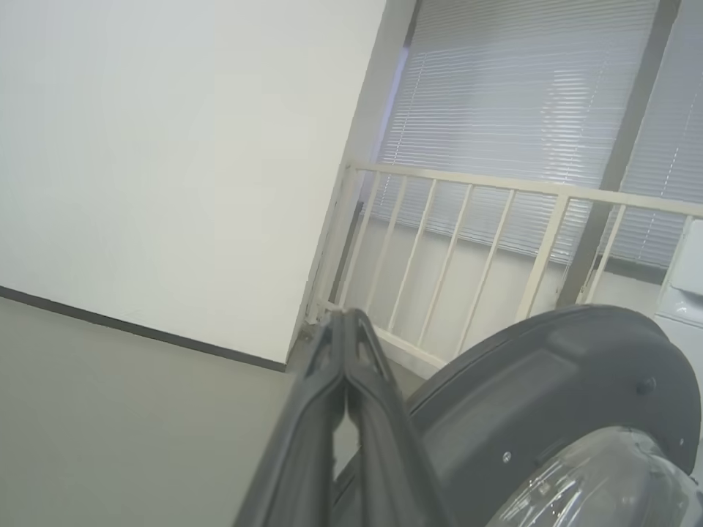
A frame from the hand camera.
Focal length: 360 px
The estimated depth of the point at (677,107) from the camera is 1.13m.
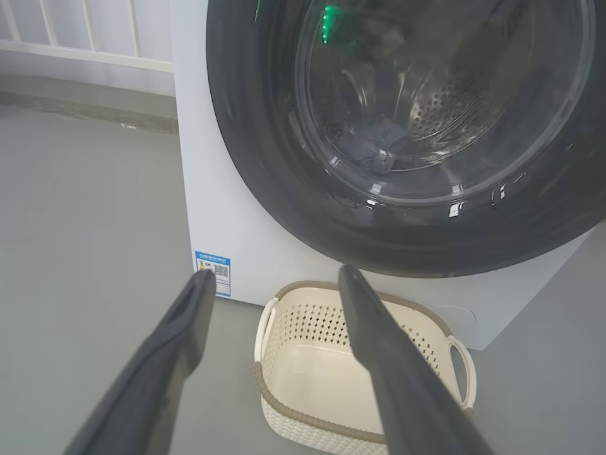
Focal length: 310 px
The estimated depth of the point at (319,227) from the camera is 0.42m.
